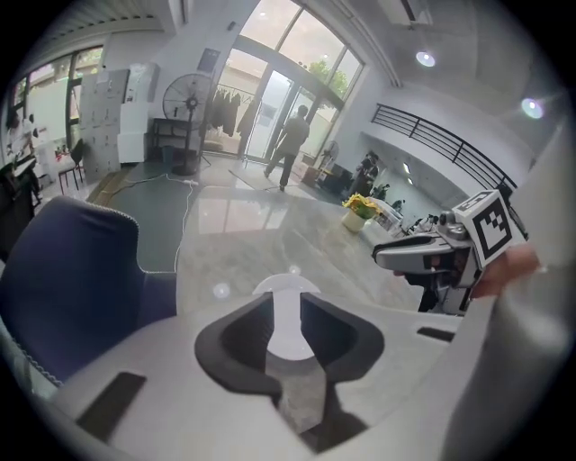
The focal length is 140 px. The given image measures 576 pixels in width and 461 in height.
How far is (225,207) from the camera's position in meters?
0.382

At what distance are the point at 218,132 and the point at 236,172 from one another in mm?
1202

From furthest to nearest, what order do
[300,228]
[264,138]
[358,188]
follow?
[358,188]
[264,138]
[300,228]

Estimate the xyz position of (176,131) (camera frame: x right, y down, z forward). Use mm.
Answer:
(-1939, -1687, 1721)

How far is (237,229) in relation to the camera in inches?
13.27

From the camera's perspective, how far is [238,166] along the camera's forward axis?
2.812m

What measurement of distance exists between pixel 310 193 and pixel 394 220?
1999 millimetres

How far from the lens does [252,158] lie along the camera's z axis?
338.9 centimetres

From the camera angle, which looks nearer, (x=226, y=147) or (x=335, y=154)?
(x=226, y=147)

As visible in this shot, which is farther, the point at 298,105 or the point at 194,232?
the point at 298,105

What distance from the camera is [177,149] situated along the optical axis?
186.8 centimetres

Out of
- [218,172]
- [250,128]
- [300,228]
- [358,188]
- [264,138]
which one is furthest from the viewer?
[358,188]

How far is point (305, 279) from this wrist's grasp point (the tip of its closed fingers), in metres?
0.185

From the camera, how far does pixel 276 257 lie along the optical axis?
1.049ft

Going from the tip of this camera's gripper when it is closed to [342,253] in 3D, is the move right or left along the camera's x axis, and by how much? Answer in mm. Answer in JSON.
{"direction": "right", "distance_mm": 186}

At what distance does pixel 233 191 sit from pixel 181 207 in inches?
48.99

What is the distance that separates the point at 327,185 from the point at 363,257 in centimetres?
410.5

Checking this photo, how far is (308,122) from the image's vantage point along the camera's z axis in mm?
3321

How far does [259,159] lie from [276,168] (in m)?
0.547

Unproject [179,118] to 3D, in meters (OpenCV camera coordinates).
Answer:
(-1.808, -1.844, 1.568)

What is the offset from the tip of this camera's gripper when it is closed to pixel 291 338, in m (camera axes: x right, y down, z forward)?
(0.002, 0.138, 0.080)

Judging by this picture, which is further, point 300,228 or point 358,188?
point 358,188

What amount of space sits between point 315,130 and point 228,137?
256.4 cm

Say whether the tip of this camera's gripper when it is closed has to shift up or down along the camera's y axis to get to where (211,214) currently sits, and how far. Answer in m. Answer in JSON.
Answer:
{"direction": "up", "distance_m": 0.084}

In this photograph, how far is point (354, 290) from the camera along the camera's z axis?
327mm

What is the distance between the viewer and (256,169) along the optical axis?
303.2 centimetres

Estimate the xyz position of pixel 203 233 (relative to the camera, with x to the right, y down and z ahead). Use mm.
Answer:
(-187, 17, 283)
